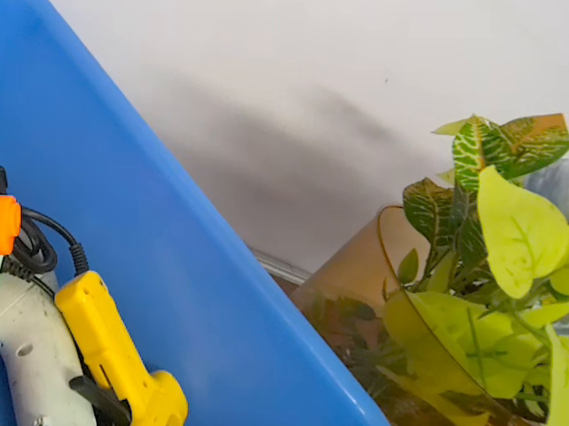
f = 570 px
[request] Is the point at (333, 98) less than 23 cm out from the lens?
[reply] nope
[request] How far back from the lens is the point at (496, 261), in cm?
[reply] That's 28.7 cm.
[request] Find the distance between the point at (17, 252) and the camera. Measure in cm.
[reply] Roughly 30.2 cm from the viewpoint.
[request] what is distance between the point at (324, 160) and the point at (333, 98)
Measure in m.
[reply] My estimate is 0.067 m.
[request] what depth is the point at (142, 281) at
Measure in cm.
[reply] 35.5 cm or so.
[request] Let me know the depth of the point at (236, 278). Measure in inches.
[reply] Roughly 13.2 in.
